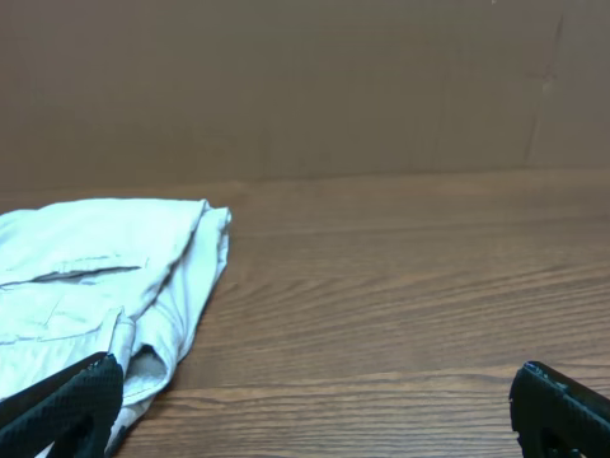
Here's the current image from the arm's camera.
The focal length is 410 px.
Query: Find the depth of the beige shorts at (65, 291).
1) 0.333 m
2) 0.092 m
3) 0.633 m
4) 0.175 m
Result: 1
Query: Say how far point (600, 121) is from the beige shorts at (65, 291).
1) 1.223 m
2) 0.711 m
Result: 2
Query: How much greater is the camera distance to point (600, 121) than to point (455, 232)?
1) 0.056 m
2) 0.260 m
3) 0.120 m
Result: 3
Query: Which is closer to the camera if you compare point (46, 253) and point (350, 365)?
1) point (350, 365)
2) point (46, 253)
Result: 1
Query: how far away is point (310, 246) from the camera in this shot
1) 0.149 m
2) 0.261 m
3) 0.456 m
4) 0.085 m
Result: 3
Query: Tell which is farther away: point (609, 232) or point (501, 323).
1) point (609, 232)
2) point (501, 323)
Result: 1
